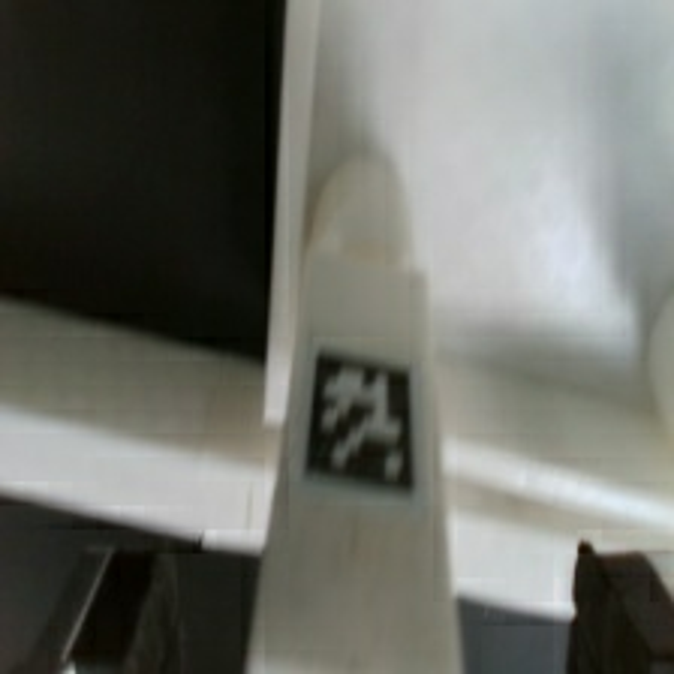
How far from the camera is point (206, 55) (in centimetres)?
14.3

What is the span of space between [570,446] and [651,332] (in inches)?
1.50

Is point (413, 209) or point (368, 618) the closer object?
point (368, 618)

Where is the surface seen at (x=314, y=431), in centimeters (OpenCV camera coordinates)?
(-0.5, 1.1, 9.1)

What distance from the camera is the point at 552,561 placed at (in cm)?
16.0

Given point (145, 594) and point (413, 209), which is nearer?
point (145, 594)

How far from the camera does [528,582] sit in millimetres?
163

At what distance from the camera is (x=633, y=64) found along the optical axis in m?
0.136

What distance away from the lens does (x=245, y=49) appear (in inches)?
5.57

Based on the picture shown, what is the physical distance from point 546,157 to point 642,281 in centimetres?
4.4

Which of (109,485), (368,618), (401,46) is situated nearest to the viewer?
(368,618)

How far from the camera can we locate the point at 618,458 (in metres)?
0.158

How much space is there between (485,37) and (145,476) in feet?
0.428

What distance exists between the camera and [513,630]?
22.1 centimetres

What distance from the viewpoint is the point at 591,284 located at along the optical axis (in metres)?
0.159

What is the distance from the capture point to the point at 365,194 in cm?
13.9

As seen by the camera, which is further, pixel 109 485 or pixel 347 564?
pixel 109 485

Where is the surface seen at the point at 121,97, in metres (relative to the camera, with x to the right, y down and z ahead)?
(-0.069, -0.041, 0.149)

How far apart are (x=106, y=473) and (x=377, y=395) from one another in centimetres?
10.5

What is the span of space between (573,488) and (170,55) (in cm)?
14.6

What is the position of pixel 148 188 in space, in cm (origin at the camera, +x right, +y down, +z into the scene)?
(-6.4, -2.7, 15.8)

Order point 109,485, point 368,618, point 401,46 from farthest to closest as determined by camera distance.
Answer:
1. point 109,485
2. point 401,46
3. point 368,618

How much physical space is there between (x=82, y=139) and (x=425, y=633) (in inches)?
5.51
